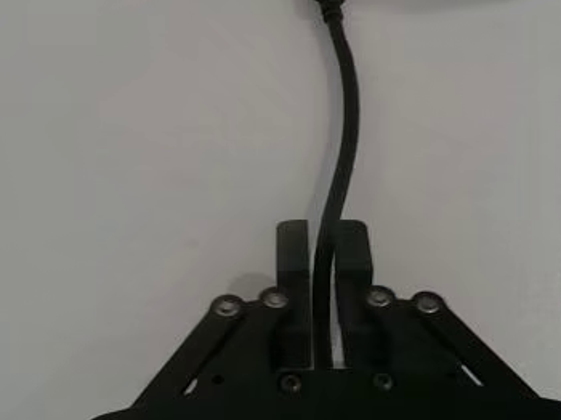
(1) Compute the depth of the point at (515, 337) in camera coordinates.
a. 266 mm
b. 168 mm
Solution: b.
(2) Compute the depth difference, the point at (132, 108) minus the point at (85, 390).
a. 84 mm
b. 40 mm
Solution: b.
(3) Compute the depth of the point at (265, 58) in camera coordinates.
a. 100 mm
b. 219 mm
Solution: b.
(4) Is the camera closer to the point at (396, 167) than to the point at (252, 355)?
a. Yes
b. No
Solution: b.
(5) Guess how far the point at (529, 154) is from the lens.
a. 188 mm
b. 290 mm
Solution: a.
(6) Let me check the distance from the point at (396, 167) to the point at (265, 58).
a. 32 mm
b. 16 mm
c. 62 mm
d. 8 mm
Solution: c.
